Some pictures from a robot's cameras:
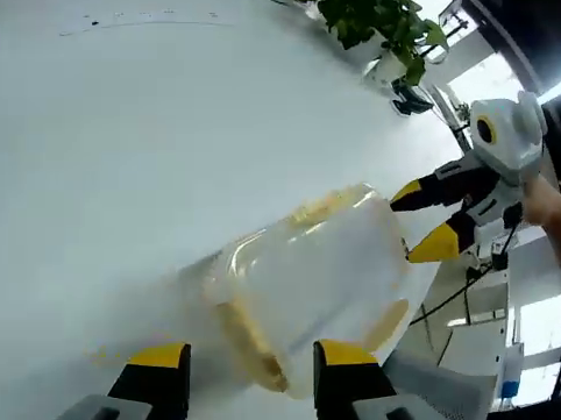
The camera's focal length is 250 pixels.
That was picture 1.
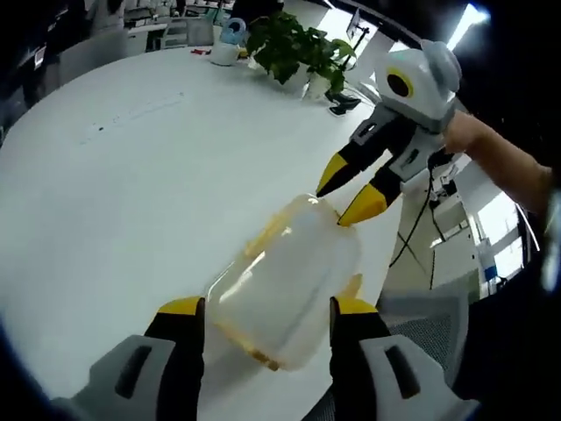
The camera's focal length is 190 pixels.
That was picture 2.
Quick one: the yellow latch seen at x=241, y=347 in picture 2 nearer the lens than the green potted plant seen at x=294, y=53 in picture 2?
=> yes
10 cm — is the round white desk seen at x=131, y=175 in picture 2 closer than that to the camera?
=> no
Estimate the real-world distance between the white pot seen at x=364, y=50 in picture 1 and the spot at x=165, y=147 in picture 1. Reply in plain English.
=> Roughly 57.6 cm.
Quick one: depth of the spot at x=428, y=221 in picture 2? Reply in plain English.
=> Approximately 239.1 cm.
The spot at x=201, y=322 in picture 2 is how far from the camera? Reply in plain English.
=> 8.3 cm from the camera.
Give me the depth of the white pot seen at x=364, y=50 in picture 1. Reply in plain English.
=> 51.5 cm or so.
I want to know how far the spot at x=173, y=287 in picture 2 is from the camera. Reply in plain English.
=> Close to 17.3 cm.
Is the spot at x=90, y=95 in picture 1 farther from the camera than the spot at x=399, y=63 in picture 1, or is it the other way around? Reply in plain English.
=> Probably the spot at x=399, y=63 in picture 1.
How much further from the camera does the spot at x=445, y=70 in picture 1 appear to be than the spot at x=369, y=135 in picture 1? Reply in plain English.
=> Something like 324.2 cm.
